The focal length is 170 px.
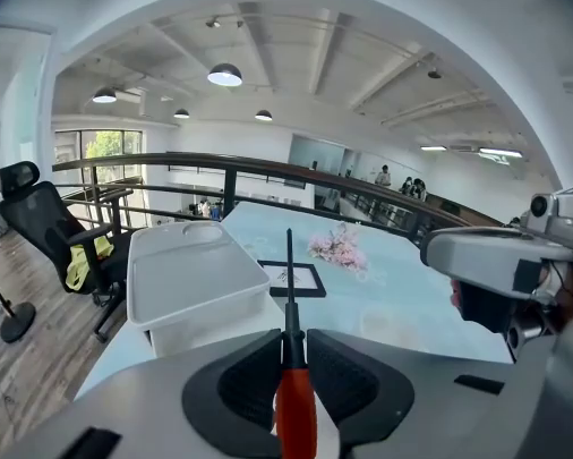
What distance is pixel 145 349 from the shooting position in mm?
146

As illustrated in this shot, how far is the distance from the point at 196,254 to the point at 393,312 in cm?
46.2

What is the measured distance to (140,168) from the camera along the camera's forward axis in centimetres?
477.0

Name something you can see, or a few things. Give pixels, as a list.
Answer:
- screwdriver (296, 413)

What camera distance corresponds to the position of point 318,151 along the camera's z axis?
5.39 metres

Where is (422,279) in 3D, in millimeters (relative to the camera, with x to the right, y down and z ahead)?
(519, 177, 528)

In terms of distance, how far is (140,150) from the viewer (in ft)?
14.09

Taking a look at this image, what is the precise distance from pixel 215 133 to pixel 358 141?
4.70 m

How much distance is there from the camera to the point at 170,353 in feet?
0.57

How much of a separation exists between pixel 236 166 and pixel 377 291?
0.94 meters

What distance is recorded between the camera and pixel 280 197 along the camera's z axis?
223.01 inches

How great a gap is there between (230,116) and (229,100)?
51.3 cm

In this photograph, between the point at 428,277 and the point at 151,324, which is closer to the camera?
the point at 151,324

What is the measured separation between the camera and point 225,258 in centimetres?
29.2

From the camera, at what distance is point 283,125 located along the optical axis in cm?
514.1

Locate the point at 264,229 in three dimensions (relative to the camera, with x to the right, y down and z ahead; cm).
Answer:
(-8.3, -0.1, 64.2)

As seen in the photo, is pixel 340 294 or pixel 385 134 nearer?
pixel 340 294
